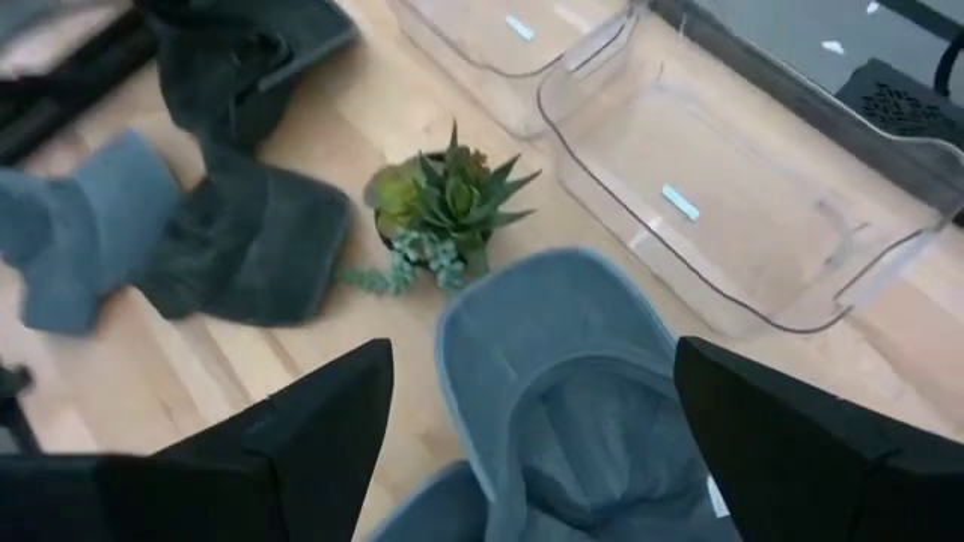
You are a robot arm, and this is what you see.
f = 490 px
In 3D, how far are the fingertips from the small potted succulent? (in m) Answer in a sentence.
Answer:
It measures 0.259 meters.
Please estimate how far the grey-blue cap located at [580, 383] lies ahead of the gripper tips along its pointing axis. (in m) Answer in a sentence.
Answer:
It's 0.226 meters.
